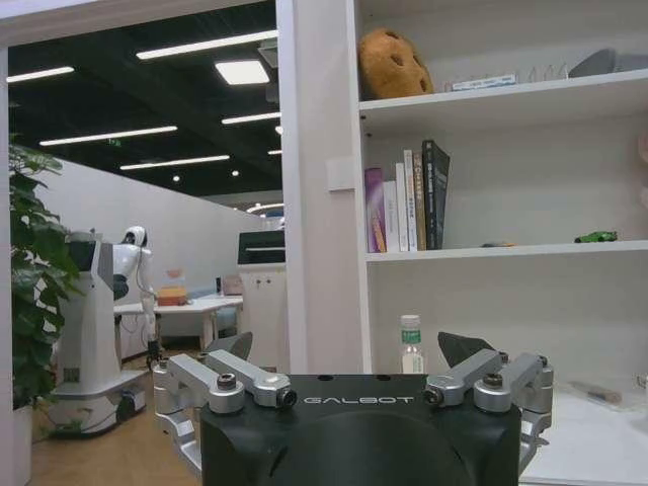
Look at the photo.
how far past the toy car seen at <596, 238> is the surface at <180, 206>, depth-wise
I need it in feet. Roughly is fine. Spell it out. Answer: Fifteen feet
